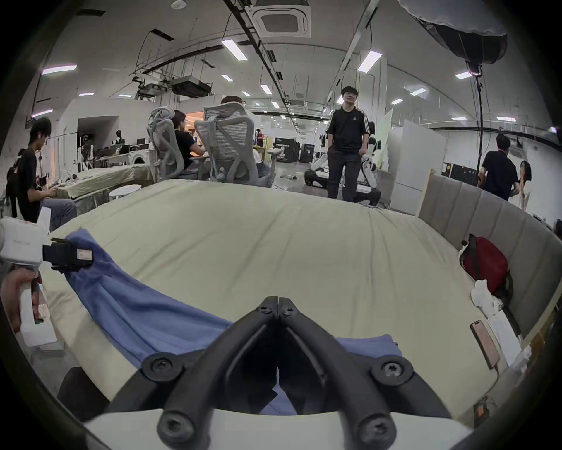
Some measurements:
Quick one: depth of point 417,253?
I'd estimate 49 cm.
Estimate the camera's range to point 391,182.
Somewhere near 264 cm.
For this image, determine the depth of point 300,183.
Close to 377 cm.
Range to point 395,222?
Point 395,222 sits about 77 cm away.
